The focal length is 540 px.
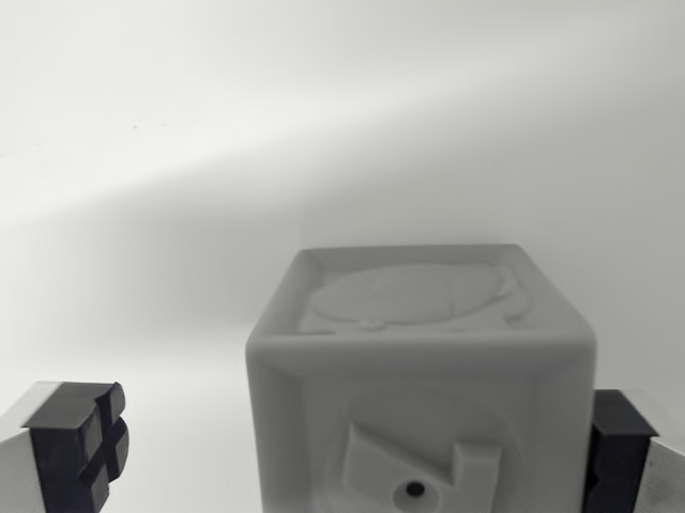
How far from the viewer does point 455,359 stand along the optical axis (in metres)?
0.084

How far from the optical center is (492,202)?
0.128 meters

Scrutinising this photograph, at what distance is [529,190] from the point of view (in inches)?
5.01

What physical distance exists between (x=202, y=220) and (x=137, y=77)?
0.112 feet

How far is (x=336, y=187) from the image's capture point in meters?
0.127

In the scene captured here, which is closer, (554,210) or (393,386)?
(393,386)

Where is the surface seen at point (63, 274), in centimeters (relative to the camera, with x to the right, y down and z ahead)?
(-7.0, 0.4, 13.3)

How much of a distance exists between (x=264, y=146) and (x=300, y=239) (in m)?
0.023

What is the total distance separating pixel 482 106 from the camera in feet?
0.399

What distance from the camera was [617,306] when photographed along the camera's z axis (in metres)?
0.136

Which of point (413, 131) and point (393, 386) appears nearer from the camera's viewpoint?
point (393, 386)

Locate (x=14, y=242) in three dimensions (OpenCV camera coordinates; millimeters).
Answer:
(-80, -4, 131)

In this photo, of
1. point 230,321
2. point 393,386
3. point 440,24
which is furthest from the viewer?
point 230,321

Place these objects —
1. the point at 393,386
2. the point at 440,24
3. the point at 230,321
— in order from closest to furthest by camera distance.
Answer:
the point at 393,386
the point at 440,24
the point at 230,321

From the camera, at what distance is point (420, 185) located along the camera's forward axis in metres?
0.127

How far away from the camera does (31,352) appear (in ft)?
0.456

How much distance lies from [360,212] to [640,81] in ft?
0.223

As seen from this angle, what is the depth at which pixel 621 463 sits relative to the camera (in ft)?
0.291

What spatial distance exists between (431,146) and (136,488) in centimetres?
12.2

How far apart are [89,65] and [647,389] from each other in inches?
6.15

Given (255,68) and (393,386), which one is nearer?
(393,386)

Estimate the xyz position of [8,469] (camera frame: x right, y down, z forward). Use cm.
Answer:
(-5.2, 3.2, 8.3)

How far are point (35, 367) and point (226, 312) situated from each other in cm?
5.2
